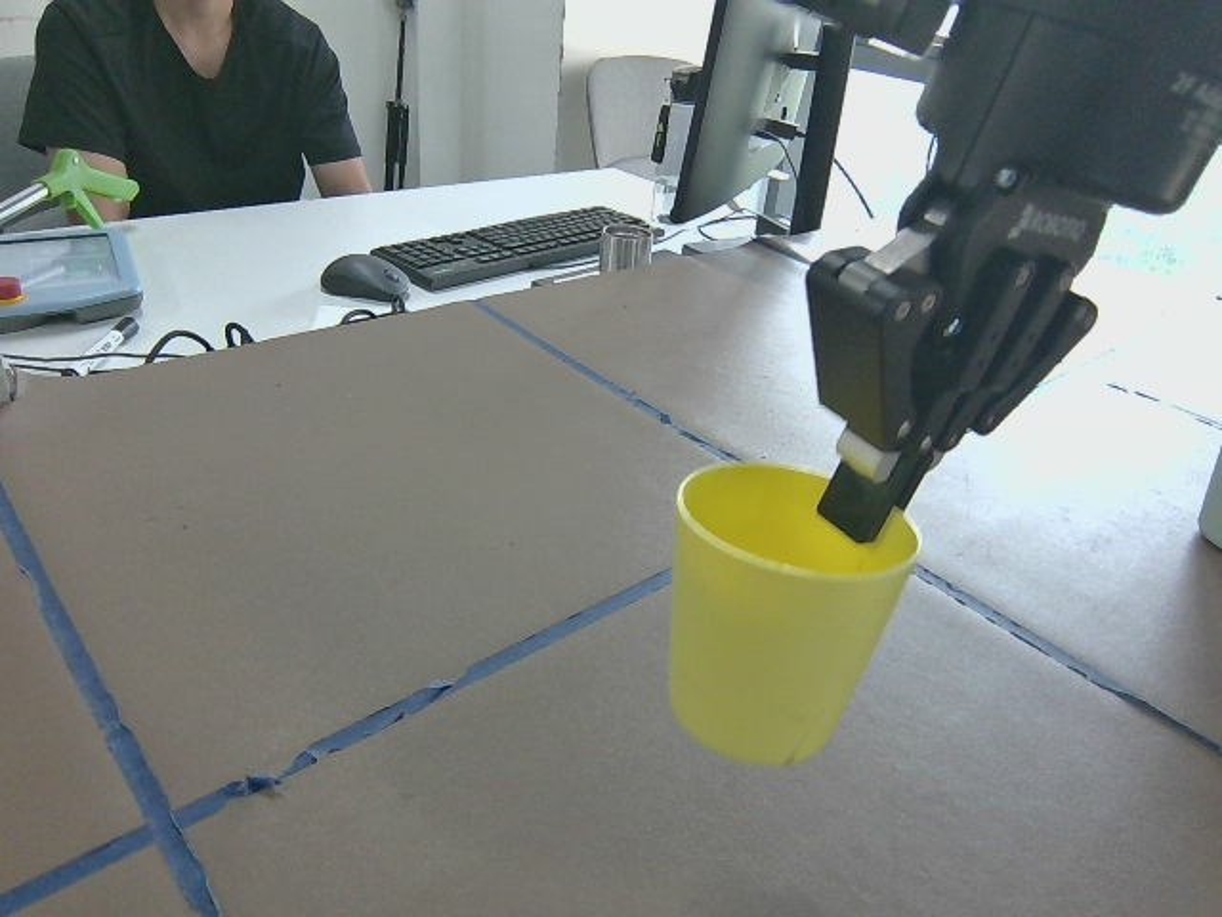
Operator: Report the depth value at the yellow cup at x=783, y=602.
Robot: ~274 millimeters.
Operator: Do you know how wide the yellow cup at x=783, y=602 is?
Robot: ~70 millimeters.
